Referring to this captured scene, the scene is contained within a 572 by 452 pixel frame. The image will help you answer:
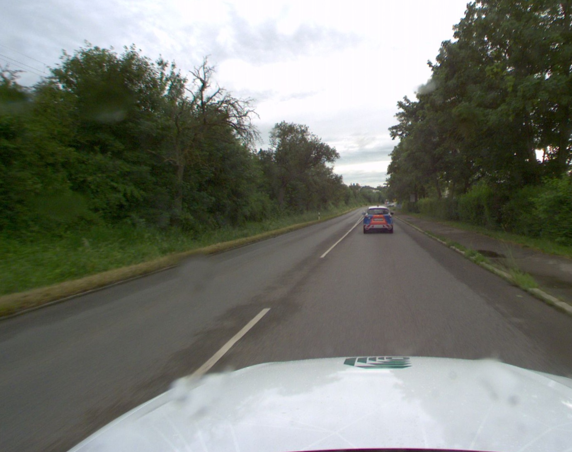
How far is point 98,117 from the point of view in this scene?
2029 centimetres

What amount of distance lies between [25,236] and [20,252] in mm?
1289

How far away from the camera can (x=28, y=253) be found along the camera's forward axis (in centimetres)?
1305

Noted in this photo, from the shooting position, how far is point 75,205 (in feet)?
55.4

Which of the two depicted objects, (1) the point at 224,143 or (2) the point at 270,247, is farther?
(1) the point at 224,143

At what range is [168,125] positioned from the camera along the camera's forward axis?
21416 mm

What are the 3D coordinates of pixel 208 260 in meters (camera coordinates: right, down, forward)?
(-2.31, 1.06, 13.90)

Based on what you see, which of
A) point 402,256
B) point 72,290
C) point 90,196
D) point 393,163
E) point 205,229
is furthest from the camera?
point 393,163

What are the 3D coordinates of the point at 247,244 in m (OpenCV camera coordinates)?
(-1.55, 0.81, 19.28)

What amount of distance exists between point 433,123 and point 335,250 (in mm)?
10054

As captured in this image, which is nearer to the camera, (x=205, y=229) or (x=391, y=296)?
(x=391, y=296)

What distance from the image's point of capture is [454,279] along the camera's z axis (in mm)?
7713

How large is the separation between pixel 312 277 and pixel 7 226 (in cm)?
1063

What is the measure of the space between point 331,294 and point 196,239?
648 inches

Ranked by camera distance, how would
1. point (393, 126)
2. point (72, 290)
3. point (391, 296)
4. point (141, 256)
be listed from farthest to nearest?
point (393, 126) > point (141, 256) > point (72, 290) > point (391, 296)

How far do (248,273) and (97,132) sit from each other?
1366 centimetres

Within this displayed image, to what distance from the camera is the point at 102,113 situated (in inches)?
746

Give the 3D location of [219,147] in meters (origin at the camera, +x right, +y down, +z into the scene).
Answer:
(-3.70, -4.63, 25.16)

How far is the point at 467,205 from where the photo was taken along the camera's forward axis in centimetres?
2538

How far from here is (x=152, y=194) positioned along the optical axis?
20.8 metres

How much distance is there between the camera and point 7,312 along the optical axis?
768 cm

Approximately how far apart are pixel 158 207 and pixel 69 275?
9650 millimetres
